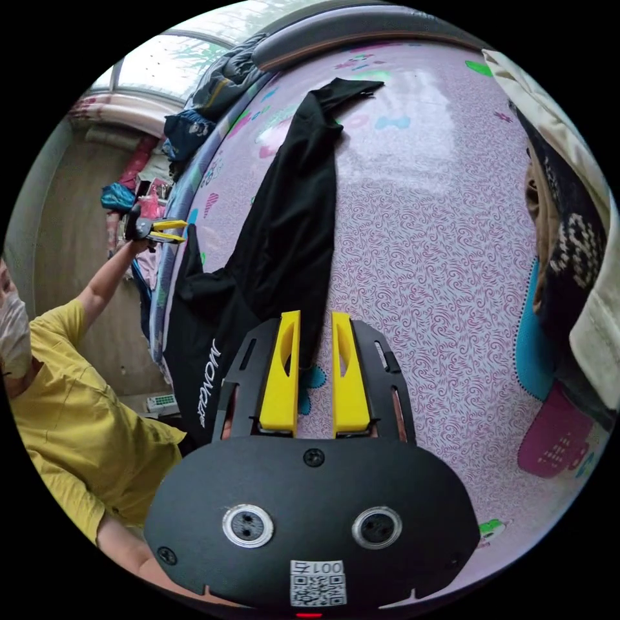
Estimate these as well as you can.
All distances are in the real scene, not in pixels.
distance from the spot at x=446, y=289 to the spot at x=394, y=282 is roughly 5.3 cm
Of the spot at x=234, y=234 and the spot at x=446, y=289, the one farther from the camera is the spot at x=234, y=234.
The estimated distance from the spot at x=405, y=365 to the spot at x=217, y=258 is 43.8 cm.
